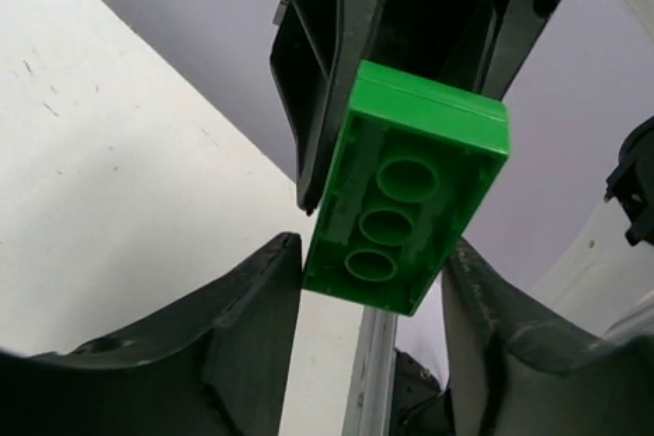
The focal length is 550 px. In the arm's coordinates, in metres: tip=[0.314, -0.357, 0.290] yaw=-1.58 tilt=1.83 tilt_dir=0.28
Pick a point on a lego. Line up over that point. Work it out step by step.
Lego: pixel (407, 185)
Spot straight below the gripper: below the picture
Gap right in the picture ~ -0.016 m
Gap up in the picture ~ -0.021 m (measured parallel to the ground, though from here the point appears above the landing spot)
Picture right, in the arm's axes = (cos(yaw), sin(yaw)) = (cos(-1.58), sin(-1.58)) = (-0.009, -1.000)
Picture up, in the arm's axes = (-sin(yaw), cos(yaw)) = (1.000, -0.009)
Move = gap right * picture right + gap up * picture up = -0.016 * (-0.009, -1.000) + (-0.021) * (1.000, -0.009) = (-0.021, 0.016) m
New position = tip + move = (0.314, -0.357) + (-0.021, 0.016) = (0.293, -0.341) m
Length of the move = sqrt((-0.021)**2 + 0.016**2) = 0.026 m
Lined up to begin with (within 0.02 m)? 0.026 >= 0.02, so no
